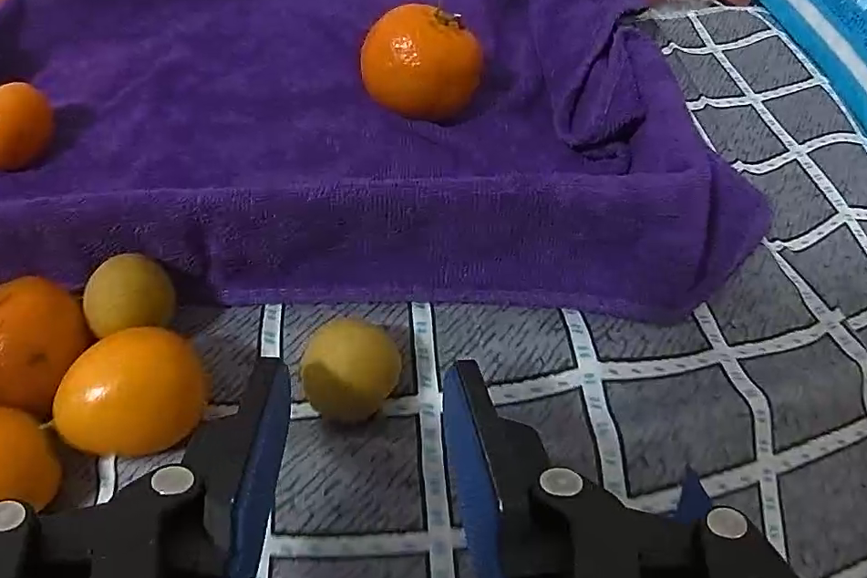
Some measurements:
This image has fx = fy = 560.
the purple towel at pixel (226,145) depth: 20.8 cm
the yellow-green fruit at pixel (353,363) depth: 13.0 cm
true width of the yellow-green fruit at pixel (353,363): 2.3 cm
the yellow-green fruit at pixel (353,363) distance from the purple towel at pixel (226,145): 11.2 cm
